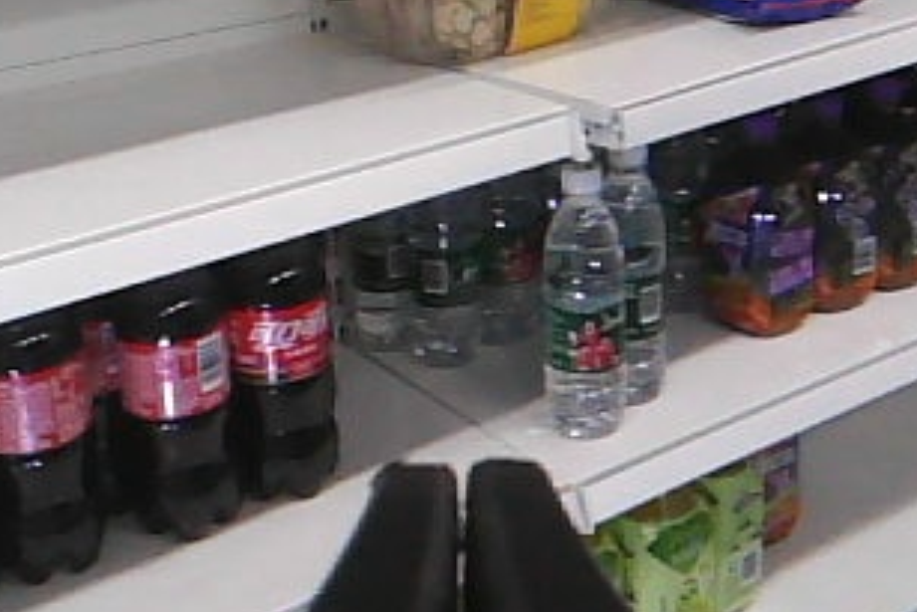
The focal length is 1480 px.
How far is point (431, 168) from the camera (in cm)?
94.2
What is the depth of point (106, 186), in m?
0.902
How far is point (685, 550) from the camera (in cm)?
126.6
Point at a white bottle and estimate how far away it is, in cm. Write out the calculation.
Position in the image: (586, 246)
Edge pixels: (545, 300), (622, 300)
Apparent span = 622 − 545 = 77 px
Real span ≈ 6.0 cm
Distance from the camera = focal length × real span ÷ apparent span = 1480 × 6.0 ÷ 77 = 115.3 cm
